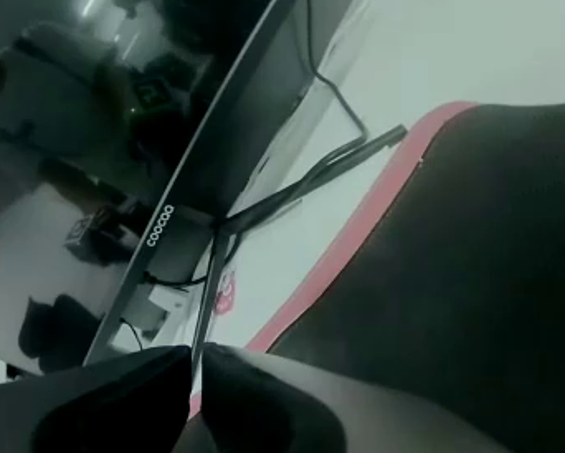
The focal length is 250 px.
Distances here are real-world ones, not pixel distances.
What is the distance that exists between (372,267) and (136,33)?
0.729 ft

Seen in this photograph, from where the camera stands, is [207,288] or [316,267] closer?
[316,267]

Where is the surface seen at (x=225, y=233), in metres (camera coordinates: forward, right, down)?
(0.300, -0.068, 0.009)

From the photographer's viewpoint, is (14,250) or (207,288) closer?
(14,250)

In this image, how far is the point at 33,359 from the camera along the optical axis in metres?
0.199

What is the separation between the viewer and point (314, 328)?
0.539 ft

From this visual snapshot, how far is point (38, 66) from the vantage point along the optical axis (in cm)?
10.7

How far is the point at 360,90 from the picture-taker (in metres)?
0.245

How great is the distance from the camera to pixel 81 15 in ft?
0.356

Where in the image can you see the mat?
(554, 290)

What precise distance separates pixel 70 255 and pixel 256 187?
23.7 centimetres

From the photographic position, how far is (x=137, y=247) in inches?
7.80

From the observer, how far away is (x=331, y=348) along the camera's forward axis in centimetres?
14.8

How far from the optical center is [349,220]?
0.609 feet

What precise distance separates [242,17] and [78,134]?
157 mm

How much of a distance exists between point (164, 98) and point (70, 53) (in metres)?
0.082

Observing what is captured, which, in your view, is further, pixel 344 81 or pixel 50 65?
pixel 344 81

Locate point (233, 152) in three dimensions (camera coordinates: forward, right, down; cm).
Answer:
(29.8, -5.6, -9.0)
